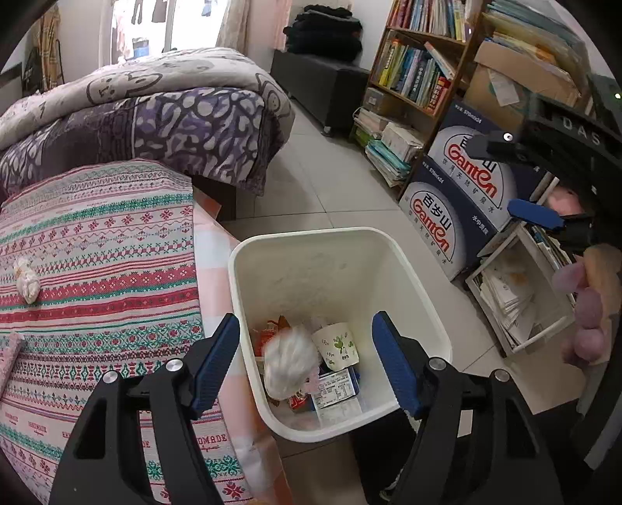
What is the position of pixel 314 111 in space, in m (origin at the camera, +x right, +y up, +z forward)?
(0.045, 0.790, 1.127)

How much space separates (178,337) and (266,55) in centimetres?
249.5

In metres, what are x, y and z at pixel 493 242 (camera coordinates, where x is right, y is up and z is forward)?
(0.530, 0.042, 0.525)

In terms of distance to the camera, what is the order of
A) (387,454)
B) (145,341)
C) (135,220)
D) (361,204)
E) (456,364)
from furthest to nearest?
(361,204), (456,364), (387,454), (135,220), (145,341)

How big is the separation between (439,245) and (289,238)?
60.9 centimetres

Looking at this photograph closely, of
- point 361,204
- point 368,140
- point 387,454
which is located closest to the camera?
point 387,454

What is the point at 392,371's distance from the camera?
85 millimetres

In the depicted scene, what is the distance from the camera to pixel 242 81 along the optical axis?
40.6cm

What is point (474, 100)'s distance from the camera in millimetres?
464

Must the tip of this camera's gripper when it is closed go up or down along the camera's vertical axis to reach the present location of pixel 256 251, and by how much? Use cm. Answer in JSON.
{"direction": "up", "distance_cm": 4.2}

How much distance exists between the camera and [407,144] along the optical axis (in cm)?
72.0

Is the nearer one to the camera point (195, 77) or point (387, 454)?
point (387, 454)

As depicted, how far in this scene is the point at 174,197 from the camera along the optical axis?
0.282 meters

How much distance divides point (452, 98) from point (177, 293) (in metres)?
0.846

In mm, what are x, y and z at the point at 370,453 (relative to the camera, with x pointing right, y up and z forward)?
(115, -351, 310)

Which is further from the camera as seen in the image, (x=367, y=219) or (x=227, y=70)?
(x=367, y=219)

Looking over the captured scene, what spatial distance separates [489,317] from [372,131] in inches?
33.88

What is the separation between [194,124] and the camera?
0.364 meters

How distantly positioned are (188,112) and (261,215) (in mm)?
370

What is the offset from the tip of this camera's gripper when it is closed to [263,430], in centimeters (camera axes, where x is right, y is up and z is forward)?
(-3.6, -11.4, 3.3)

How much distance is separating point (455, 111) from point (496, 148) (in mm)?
669

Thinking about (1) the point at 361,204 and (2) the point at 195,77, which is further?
(1) the point at 361,204

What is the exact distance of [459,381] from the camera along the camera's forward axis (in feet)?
0.198

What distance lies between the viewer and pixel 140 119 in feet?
1.061

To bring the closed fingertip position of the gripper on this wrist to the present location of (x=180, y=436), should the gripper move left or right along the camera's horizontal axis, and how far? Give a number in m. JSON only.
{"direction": "left", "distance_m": 0.032}

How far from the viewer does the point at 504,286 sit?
0.545 meters

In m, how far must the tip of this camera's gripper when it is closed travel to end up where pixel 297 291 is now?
0.253
